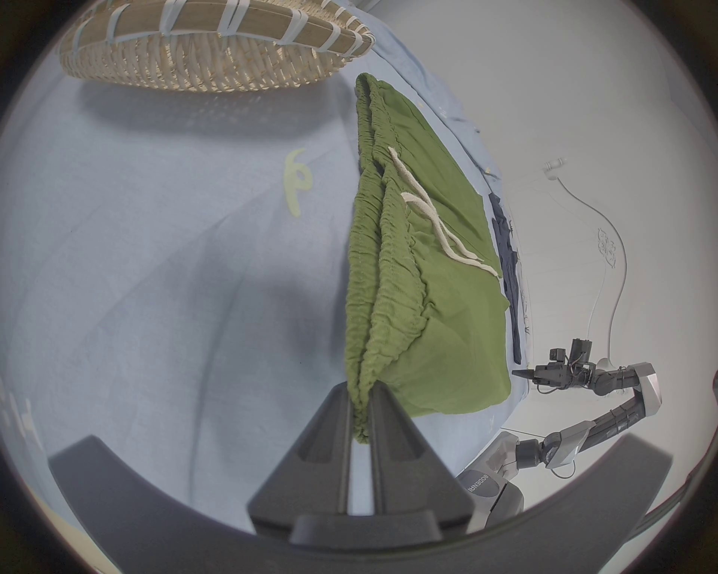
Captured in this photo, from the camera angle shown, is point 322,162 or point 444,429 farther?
point 444,429

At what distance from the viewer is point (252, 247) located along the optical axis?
95 mm

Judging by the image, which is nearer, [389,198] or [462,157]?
[389,198]

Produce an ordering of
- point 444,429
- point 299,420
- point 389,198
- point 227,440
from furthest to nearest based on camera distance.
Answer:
1. point 444,429
2. point 389,198
3. point 299,420
4. point 227,440

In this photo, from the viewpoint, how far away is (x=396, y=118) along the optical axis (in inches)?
8.38

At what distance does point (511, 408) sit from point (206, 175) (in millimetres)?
862

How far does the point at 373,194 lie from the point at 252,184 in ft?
0.269

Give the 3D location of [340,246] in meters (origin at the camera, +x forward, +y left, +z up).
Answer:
(0.133, 0.013, 0.028)

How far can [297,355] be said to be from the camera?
0.331 feet

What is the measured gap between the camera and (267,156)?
106mm

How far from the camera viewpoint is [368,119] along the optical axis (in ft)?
0.564

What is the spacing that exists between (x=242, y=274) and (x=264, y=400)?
0.216 feet

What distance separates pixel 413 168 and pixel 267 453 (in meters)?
0.260

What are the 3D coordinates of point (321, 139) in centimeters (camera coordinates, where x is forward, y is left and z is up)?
(13.8, 3.2, 12.5)

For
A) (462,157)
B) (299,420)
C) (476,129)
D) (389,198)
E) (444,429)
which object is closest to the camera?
(299,420)

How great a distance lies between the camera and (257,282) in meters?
0.094

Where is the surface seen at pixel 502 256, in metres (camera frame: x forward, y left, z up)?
(0.564, -0.489, 0.102)

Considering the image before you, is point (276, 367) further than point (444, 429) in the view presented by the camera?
No

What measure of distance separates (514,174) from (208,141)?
1789 millimetres

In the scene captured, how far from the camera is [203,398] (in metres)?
0.066

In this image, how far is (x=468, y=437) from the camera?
9.14 inches

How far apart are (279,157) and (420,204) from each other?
0.117m

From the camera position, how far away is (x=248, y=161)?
0.319ft
